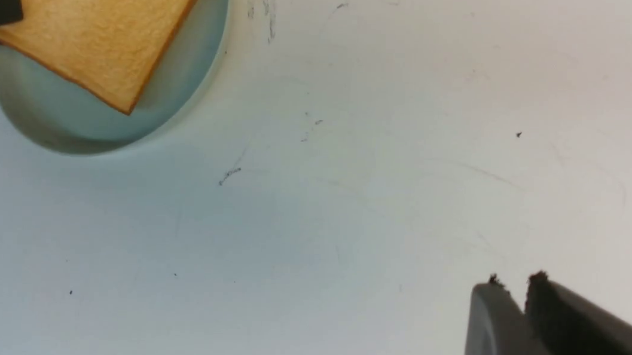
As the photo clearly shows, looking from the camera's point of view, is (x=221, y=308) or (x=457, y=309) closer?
(x=457, y=309)

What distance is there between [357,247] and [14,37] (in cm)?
25.2

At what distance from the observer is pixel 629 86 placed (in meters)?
0.27

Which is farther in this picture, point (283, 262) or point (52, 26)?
point (52, 26)

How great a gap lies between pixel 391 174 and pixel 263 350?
0.12 metres

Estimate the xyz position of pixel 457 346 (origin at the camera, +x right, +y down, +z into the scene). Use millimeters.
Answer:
(72, 86, 277)

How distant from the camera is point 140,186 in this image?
35.1 cm

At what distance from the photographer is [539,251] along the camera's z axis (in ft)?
0.90

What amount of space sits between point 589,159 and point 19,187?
1.188 ft

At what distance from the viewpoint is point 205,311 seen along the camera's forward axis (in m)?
0.32

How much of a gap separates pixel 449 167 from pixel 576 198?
6.3 cm

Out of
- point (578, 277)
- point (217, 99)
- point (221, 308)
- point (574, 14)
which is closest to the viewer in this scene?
point (578, 277)

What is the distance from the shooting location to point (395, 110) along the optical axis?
0.31 m

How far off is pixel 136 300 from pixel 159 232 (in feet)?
0.15

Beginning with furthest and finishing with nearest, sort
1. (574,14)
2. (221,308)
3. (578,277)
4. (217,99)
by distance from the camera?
(217,99) → (221,308) → (574,14) → (578,277)

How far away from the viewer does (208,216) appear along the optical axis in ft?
1.09

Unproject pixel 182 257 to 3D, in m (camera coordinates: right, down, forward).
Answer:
(-0.083, 0.050, 0.333)

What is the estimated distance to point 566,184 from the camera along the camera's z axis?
275 millimetres

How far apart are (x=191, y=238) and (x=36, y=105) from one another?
0.15 meters

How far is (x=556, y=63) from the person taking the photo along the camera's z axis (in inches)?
11.29

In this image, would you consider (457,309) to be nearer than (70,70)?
Yes

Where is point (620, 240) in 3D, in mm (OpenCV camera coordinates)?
(145, 30, 264)

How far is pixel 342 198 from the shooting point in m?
0.31
